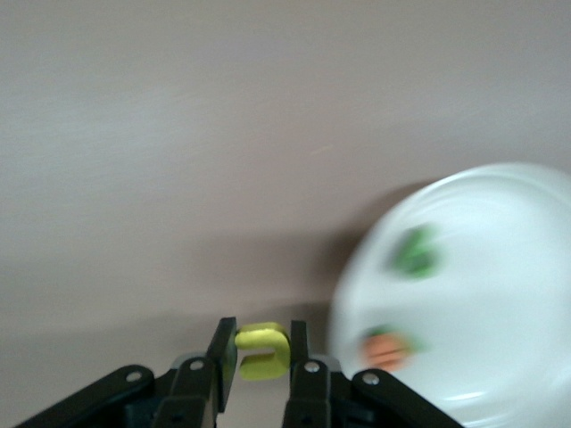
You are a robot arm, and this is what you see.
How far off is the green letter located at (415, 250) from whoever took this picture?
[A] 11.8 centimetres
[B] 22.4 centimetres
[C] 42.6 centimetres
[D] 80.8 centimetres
[B]
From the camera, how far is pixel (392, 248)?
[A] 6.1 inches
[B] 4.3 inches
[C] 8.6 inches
[C]
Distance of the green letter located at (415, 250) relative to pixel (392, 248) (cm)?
1.7 centimetres
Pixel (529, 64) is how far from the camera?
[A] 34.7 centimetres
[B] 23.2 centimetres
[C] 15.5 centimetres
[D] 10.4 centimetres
[B]
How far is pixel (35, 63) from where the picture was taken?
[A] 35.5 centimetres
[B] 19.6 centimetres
[B]
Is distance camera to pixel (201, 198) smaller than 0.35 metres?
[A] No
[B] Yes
[B]
